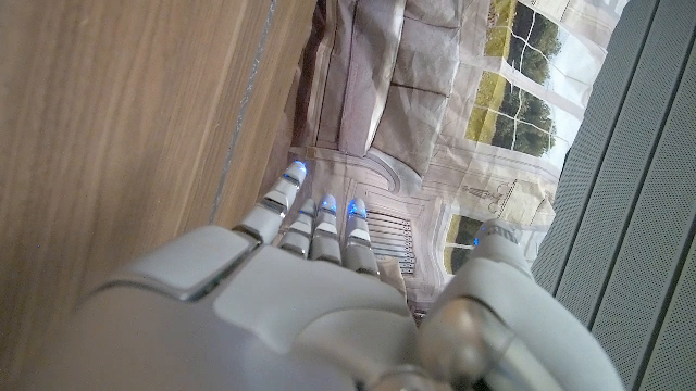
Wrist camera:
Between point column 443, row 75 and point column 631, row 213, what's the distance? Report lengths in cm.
Approx. 128.2 cm.

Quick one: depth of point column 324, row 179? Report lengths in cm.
Approx. 57.3 cm.

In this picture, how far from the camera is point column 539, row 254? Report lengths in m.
Approx. 1.324 m.

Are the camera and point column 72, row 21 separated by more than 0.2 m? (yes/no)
No.

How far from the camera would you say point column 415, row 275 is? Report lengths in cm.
Approx. 62.5 cm.

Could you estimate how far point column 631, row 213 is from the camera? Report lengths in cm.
Approx. 115.2 cm.

